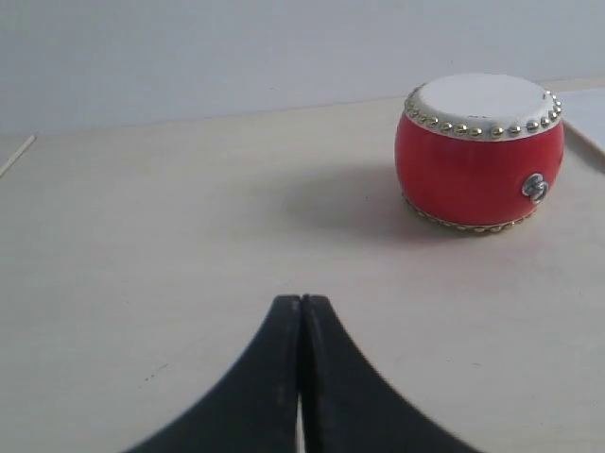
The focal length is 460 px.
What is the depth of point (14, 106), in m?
0.659
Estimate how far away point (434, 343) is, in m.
0.316
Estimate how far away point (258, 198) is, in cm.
48.4
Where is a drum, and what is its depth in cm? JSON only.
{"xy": [479, 139], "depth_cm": 34.4}
